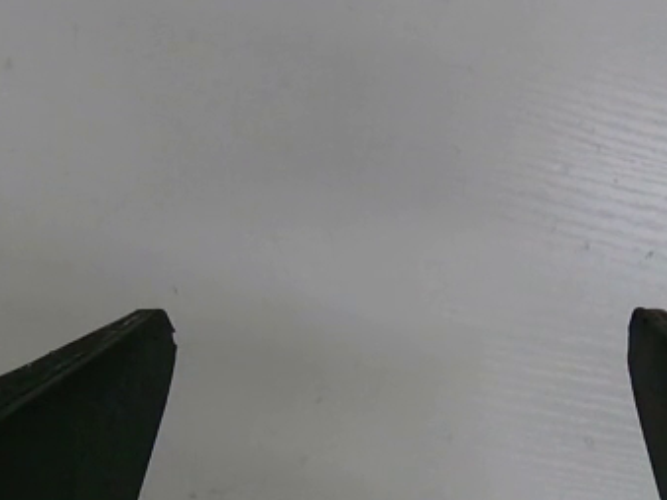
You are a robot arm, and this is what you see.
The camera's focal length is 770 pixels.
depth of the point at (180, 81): 279 mm
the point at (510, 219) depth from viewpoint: 263 mm
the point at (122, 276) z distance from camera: 280 mm
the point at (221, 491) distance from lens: 275 mm
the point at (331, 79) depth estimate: 271 mm
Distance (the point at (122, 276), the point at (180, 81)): 71 mm
